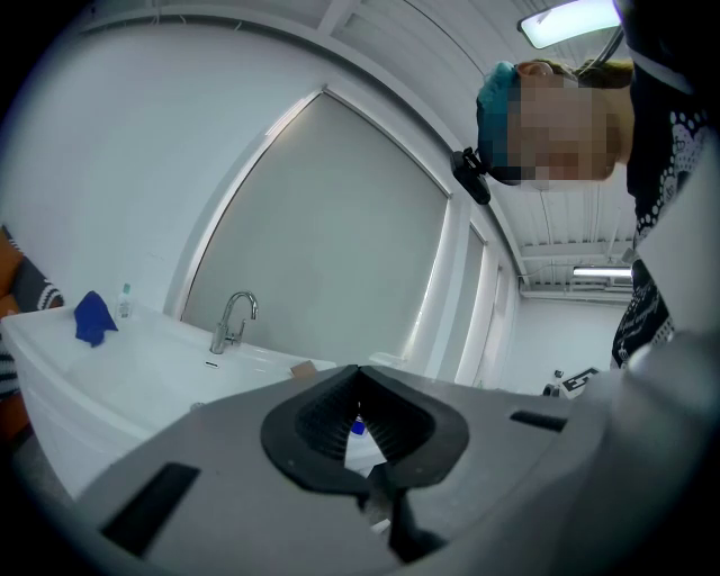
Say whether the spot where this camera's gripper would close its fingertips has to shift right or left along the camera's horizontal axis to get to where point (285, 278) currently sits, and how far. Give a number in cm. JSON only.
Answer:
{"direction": "left", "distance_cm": 38.5}

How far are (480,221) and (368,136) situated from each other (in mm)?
1728

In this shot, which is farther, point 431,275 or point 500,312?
point 500,312

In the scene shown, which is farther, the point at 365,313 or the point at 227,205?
the point at 365,313

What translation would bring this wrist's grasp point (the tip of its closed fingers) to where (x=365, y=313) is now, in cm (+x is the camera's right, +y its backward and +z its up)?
(4.3, -100.8, -14.0)

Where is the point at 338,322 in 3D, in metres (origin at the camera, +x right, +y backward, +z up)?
(-0.118, -1.016, -0.232)

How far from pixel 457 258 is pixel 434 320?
2.001 feet

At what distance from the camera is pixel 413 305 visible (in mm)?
1376

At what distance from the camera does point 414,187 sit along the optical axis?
136.7 centimetres

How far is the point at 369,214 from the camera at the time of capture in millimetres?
1114

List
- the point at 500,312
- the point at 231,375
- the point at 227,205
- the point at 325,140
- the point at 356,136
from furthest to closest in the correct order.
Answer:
1. the point at 500,312
2. the point at 356,136
3. the point at 325,140
4. the point at 227,205
5. the point at 231,375

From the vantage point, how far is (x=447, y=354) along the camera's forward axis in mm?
1651

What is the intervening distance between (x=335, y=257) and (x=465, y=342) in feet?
6.409

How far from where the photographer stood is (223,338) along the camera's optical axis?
19.43 inches

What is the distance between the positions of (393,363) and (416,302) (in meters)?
1.077

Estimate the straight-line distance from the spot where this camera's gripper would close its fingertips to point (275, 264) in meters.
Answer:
0.842

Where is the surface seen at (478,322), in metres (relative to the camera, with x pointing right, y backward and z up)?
(1.567, -1.898, -0.492)

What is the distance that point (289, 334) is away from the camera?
86.3 centimetres

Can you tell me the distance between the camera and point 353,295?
3.501 feet

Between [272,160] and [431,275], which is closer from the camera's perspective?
[272,160]

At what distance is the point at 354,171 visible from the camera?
3.439 feet

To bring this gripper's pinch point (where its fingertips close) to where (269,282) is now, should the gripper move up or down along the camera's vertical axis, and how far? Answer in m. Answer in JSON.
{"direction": "up", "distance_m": 0.061}

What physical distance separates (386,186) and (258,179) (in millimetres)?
895

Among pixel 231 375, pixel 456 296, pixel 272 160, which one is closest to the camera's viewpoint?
pixel 231 375

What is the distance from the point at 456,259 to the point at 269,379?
5.266 ft

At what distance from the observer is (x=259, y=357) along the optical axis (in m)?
0.584

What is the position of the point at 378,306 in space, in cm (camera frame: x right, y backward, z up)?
(14.8, -117.7, -15.6)
